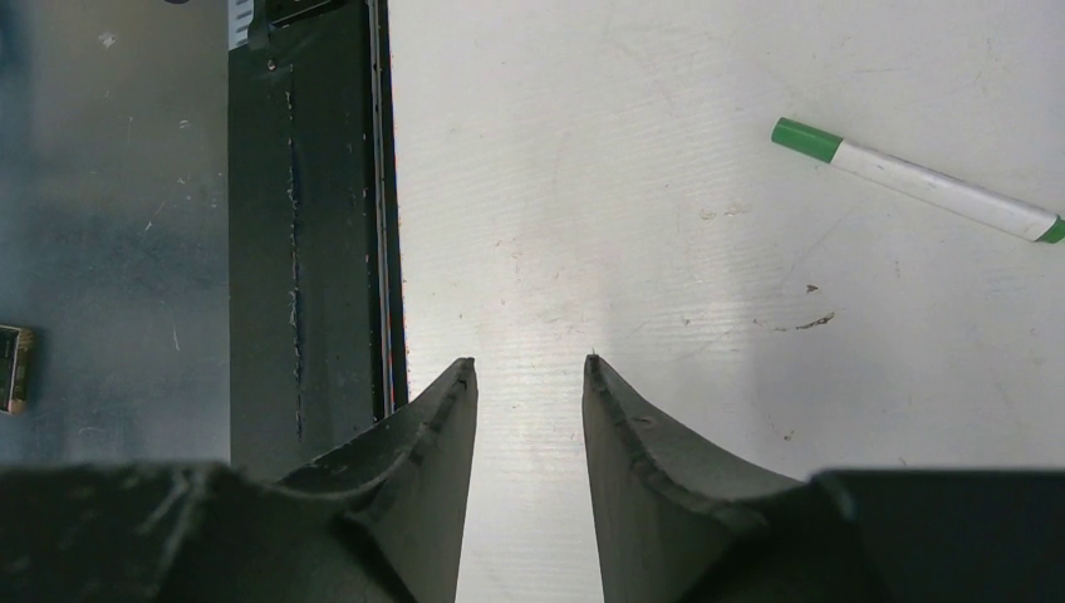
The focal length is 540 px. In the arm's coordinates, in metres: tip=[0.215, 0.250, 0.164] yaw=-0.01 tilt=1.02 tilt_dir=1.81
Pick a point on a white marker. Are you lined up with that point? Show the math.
White marker: pixel (996, 210)
Spot straight below the gripper: (636, 362)
Gap right in the image ≈ 0.157 m
Gap up in the image ≈ 0.065 m
Image right, in the arm's axes = (cos(yaw), sin(yaw)) = (cos(-0.01), sin(-0.01)) = (1.000, -0.010)
Image up, in the arm's axes = (-sin(yaw), cos(yaw)) = (0.010, 1.000)
Move = gap right × image right + gap up × image up = 0.157 × (1.000, -0.010) + 0.065 × (0.010, 1.000) = (0.158, 0.063) m
Goal = tip + move = (0.215, 0.250) + (0.158, 0.063) = (0.373, 0.313) m
Length of the move = √(0.158² + 0.063²) = 0.170 m
Lined up (within 0.02 m)? 0.170 ≥ 0.02, so no
